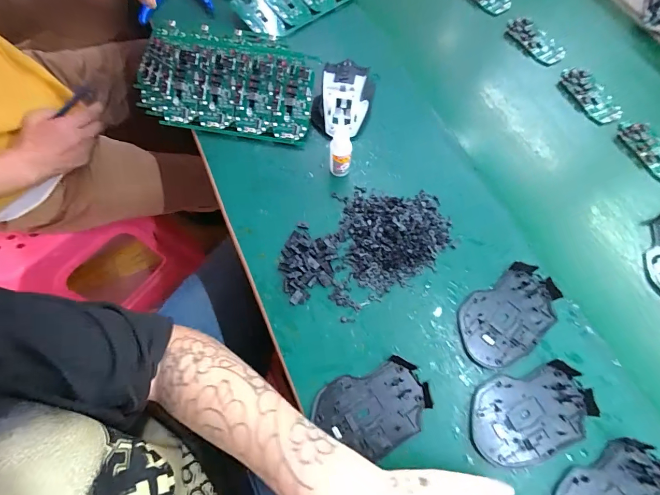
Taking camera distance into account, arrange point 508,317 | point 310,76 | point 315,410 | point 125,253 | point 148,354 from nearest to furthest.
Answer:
1. point 148,354
2. point 315,410
3. point 508,317
4. point 310,76
5. point 125,253

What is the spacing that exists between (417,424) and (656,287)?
306 mm

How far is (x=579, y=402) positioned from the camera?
1.057 feet

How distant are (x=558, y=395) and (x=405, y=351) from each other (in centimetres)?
14.6

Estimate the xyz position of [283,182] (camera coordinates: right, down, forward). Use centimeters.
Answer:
(-5.7, -8.1, 42.9)

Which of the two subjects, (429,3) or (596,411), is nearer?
(596,411)

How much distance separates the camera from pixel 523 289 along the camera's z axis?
36.4 centimetres

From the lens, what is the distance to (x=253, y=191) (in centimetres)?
42.4

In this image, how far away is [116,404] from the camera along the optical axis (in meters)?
0.277

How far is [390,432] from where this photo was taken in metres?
0.316

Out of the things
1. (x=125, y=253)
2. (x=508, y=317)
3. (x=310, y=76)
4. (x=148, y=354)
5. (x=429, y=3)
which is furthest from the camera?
(x=125, y=253)

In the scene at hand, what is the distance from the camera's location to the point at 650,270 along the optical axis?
38.6 cm

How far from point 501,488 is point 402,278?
19.4 centimetres

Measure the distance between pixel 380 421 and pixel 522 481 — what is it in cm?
13.0

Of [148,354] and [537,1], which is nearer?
[148,354]

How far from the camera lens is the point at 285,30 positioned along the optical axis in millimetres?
500

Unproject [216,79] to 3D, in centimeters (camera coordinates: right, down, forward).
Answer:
(-14.3, -21.2, 43.8)

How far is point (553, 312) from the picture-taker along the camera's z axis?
0.356 metres

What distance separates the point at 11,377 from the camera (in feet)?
0.670

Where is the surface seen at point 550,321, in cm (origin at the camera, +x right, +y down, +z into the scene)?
(22.5, 7.5, 35.3)

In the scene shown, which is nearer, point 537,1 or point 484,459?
point 484,459

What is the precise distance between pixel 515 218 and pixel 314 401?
0.983 feet

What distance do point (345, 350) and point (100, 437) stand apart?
0.673ft
